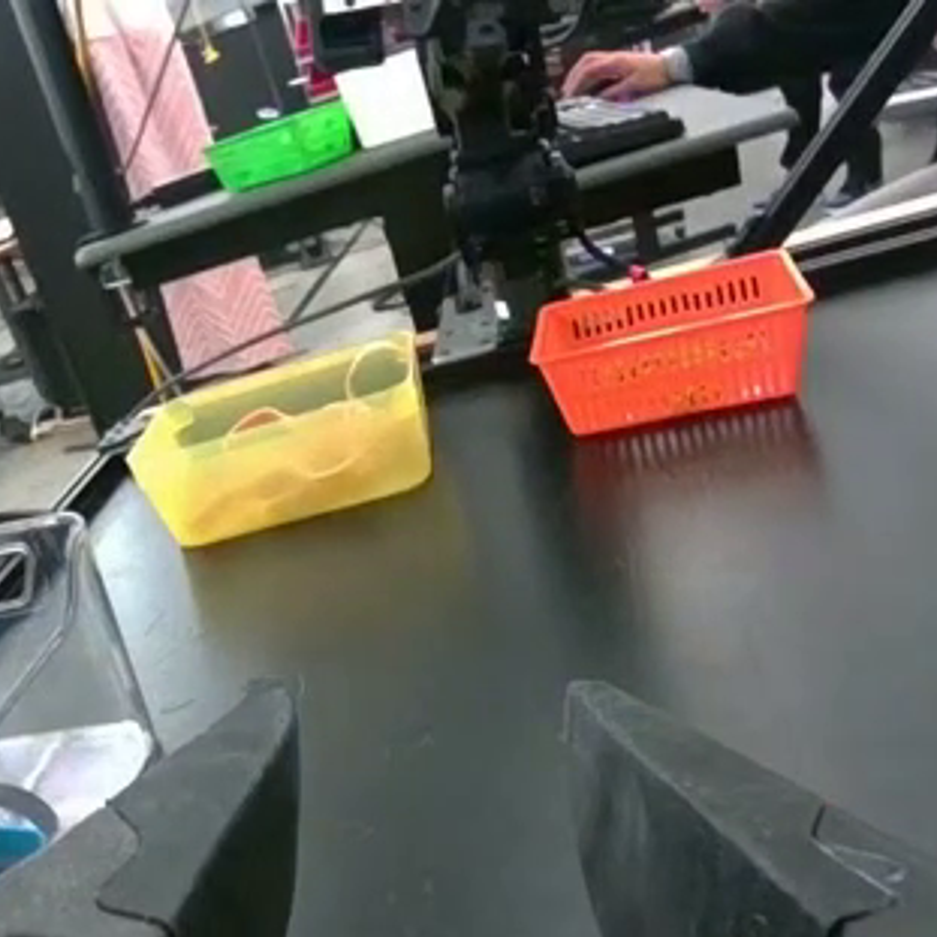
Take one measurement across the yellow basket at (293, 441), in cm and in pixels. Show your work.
True span: about 17.9 cm
Opposite edges: (140, 482), (422, 408)
Apparent span = sqrt((422 - 140)^2 + (482 - 408)^2) = 292 px
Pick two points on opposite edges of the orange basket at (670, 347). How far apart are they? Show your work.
True span: about 14.1 cm
Opposite edges: (543, 371), (806, 318)
Apparent span = sqrt((806 - 543)^2 + (371 - 318)^2) = 268 px
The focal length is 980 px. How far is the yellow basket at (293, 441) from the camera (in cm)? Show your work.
Distance = focal length * true span / apparent span = 980 * 17.9 / 292 = 60.1 cm
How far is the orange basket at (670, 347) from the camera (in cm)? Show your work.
Distance = focal length * true span / apparent span = 980 * 14.1 / 268 = 51.6 cm
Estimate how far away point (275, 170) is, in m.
1.096
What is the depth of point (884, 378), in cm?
53.4
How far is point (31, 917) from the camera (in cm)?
5.9
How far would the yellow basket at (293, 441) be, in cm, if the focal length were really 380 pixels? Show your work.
Distance = focal length * true span / apparent span = 380 * 17.9 / 292 = 23.3 cm
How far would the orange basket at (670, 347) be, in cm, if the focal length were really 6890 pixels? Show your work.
Distance = focal length * true span / apparent span = 6890 * 14.1 / 268 = 362.5 cm
